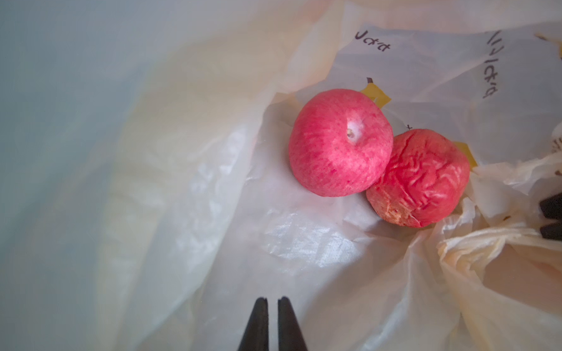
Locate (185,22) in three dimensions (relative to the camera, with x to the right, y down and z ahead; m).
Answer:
(-0.100, -0.148, 0.226)

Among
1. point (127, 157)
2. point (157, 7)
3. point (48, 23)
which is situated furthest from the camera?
point (157, 7)

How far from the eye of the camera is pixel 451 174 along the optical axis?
6.02 inches

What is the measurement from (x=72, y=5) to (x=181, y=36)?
9.1cm

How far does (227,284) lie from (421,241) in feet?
0.524

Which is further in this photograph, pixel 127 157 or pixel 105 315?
pixel 127 157

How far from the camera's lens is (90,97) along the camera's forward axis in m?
0.165

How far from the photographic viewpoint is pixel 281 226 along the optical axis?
0.556ft

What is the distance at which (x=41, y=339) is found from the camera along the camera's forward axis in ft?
0.346

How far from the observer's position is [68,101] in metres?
0.159

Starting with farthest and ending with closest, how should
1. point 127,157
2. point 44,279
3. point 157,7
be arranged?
1. point 157,7
2. point 127,157
3. point 44,279

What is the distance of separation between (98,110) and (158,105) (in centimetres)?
4.2

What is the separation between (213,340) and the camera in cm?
13.0

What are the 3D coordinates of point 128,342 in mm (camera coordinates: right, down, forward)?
(-90, 92, 116)

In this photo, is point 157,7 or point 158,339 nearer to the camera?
point 158,339

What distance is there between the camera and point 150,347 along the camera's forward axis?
0.388 ft

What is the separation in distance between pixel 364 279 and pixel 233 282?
0.106 m

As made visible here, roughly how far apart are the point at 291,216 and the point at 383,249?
8.7cm

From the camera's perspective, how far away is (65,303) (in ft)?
0.374

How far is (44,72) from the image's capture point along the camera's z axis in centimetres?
16.2

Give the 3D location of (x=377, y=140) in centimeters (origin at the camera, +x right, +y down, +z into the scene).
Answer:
(6.6, -2.2, 15.0)

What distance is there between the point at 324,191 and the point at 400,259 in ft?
0.304

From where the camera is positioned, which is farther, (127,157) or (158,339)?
(127,157)
